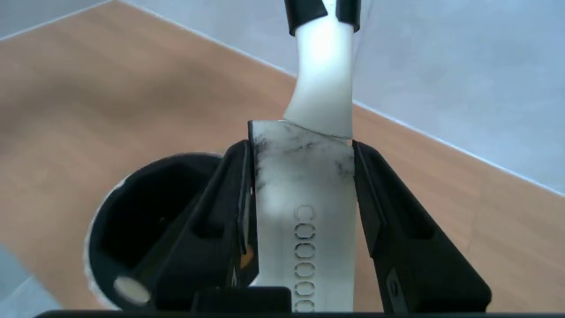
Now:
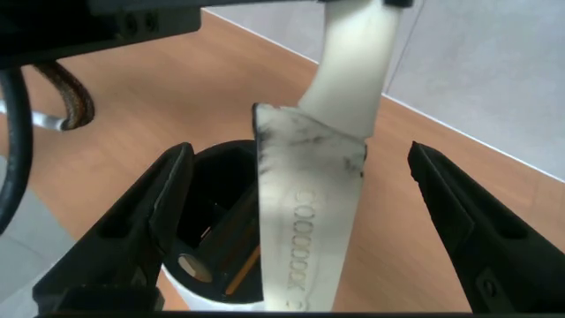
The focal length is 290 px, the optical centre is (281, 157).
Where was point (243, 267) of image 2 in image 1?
hidden
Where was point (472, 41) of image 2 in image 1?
[419, 42]
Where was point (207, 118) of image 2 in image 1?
[167, 129]
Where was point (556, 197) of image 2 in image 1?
[504, 186]
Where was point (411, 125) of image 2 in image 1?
[370, 125]
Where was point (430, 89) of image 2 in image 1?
[385, 89]
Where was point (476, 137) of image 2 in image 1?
[431, 133]
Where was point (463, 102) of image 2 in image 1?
[416, 100]
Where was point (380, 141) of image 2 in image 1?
hidden
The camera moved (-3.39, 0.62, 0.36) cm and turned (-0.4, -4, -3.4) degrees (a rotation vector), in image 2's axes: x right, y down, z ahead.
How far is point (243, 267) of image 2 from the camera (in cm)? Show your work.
In image 1: hidden, so can't triangulate
Depth ~ 20.1 cm
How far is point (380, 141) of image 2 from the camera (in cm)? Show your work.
In image 1: hidden, so can't triangulate
Depth ~ 54.8 cm
